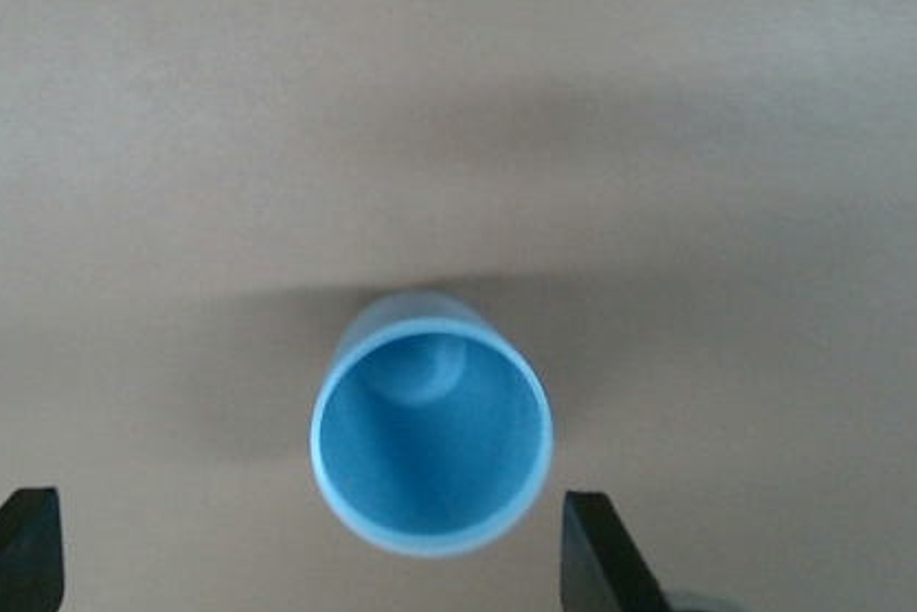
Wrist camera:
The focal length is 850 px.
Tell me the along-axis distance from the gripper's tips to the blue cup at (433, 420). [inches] approximately 7.2 in
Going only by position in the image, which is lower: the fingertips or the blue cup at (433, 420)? the fingertips
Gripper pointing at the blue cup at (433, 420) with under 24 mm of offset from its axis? nope
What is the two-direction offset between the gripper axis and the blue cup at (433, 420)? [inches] right: 1.5 in; down: 1.4 in
